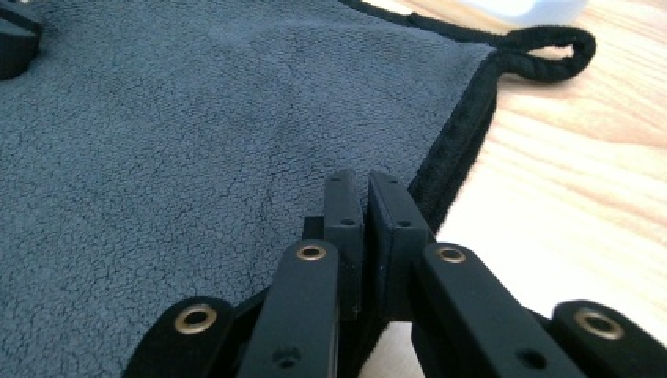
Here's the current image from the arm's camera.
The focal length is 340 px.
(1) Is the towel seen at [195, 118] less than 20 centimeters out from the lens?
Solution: Yes.
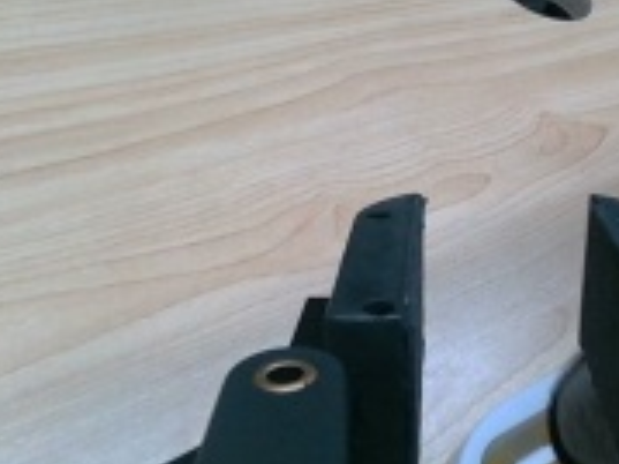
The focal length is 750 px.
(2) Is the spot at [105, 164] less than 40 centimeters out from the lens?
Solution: Yes.
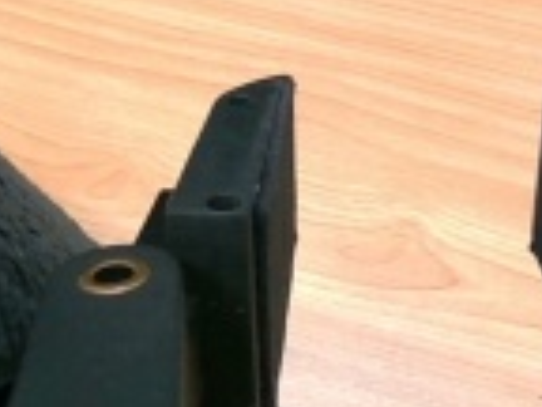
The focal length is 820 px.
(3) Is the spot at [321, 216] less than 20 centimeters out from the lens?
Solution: No.
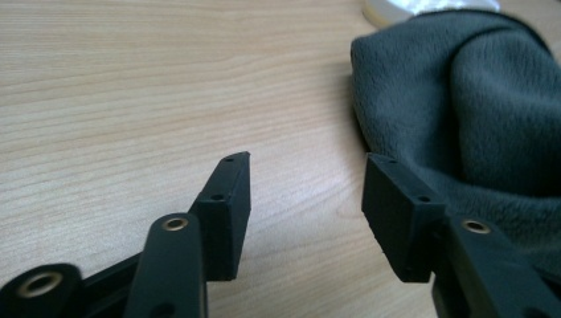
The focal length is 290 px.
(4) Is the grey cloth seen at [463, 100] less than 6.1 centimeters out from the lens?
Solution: No.
